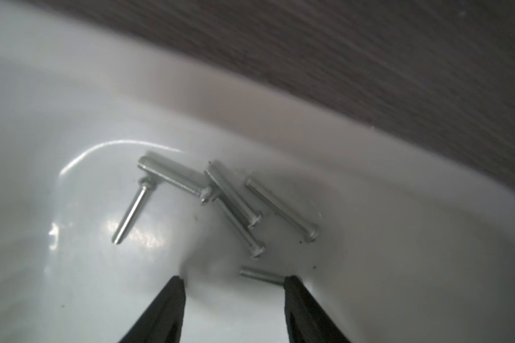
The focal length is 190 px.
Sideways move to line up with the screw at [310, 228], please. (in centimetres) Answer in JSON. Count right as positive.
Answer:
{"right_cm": 3.5}
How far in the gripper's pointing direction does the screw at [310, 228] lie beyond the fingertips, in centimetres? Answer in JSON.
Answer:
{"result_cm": 1.3}
